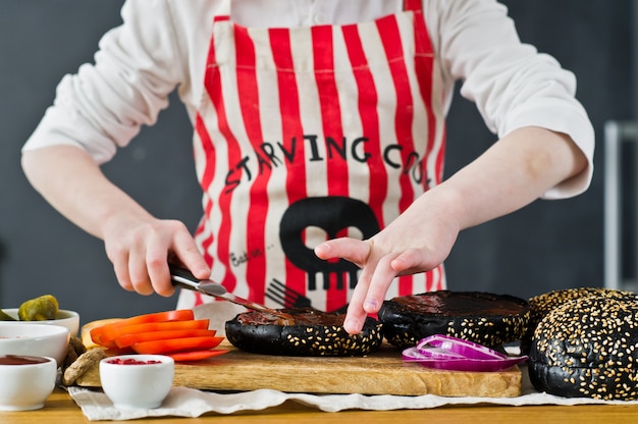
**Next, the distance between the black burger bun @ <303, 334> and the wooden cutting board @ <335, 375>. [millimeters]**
55 millimeters.

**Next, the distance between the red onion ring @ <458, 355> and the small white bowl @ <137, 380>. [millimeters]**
233 millimeters.

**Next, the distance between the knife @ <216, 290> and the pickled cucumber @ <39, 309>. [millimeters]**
143 millimeters.

